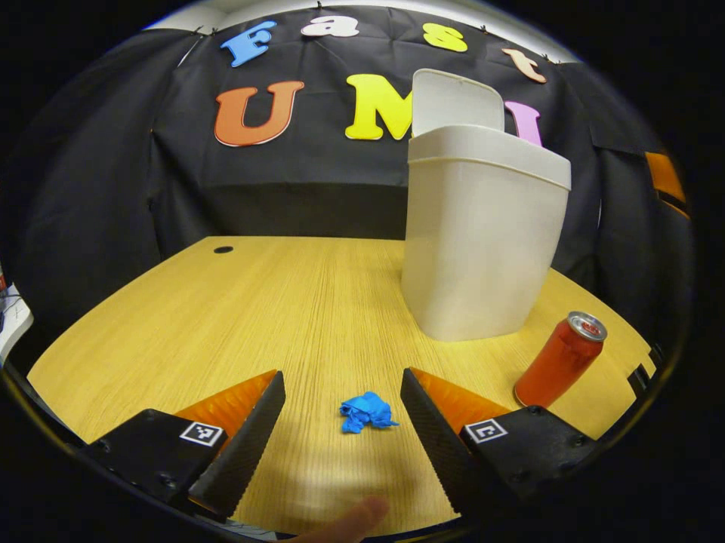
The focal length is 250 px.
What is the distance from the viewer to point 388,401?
188mm

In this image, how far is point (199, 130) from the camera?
500 millimetres

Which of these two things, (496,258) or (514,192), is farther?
(496,258)

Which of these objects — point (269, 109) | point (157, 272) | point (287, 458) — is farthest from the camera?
point (269, 109)

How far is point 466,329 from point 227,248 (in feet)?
1.86

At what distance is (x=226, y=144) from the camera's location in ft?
1.78

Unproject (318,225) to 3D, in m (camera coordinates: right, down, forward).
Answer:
(-0.124, -0.151, 0.669)

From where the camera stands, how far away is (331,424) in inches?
6.28

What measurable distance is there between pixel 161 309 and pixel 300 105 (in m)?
0.69

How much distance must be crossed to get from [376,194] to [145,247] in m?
0.77

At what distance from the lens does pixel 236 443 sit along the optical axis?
0.198 ft

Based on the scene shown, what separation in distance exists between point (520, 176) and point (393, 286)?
0.28 meters

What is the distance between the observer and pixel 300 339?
0.862ft

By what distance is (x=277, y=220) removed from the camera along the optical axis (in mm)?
655

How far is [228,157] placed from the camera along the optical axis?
560 mm

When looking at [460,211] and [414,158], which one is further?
[414,158]

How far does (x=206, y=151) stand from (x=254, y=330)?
0.67m

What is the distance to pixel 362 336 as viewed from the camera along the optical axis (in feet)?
0.91

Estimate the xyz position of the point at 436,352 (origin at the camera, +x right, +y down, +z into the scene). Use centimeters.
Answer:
(8.7, 10.5, 25.5)

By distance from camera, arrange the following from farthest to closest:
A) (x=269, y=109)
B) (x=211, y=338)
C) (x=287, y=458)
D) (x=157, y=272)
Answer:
(x=269, y=109), (x=157, y=272), (x=211, y=338), (x=287, y=458)

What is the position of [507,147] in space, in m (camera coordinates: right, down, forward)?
(0.145, -0.139, 0.177)

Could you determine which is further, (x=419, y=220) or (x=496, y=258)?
(x=419, y=220)

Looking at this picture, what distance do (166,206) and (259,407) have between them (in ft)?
2.76
